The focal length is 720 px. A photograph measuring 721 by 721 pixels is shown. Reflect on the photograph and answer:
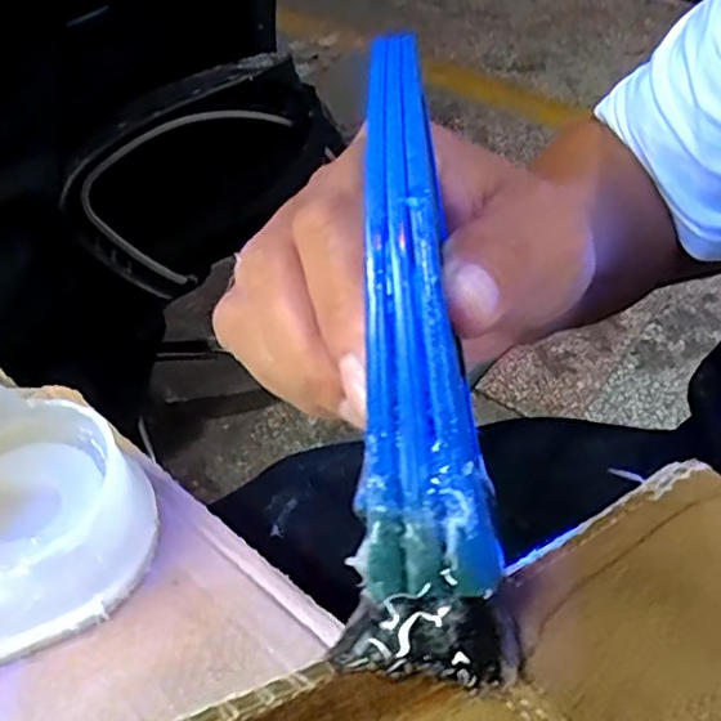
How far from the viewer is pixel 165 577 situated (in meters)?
0.328

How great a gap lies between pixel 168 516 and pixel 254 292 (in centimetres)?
21.5

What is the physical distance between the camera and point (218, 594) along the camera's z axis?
32.2 centimetres

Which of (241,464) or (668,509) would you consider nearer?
(668,509)

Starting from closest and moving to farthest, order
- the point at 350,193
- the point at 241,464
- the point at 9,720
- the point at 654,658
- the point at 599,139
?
the point at 654,658, the point at 350,193, the point at 9,720, the point at 599,139, the point at 241,464

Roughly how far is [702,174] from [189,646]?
30.5 centimetres

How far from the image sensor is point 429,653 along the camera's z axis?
0.409 ft

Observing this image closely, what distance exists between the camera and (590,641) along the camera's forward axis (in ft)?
0.436

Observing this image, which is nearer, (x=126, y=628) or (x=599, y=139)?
(x=126, y=628)

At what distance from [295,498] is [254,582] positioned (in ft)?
0.674

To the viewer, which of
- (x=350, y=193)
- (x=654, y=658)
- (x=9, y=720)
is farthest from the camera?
(x=9, y=720)

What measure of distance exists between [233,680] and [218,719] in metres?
0.194

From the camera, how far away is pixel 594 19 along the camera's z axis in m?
2.363

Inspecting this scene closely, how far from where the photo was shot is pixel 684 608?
14.2cm

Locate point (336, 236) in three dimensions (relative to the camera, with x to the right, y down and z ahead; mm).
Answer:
(-5, -27, 154)

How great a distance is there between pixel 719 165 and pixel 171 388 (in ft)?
3.591

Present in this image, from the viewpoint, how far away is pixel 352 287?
0.497 feet

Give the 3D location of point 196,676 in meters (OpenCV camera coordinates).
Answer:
(-0.068, 0.130, 0.297)

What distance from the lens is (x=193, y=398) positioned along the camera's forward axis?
1.291m

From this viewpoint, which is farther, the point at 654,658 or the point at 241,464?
the point at 241,464

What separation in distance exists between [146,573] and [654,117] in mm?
314

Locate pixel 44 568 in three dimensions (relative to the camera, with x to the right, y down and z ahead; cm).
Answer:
(-12.3, 8.1, 28.0)

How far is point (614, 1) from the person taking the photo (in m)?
2.477
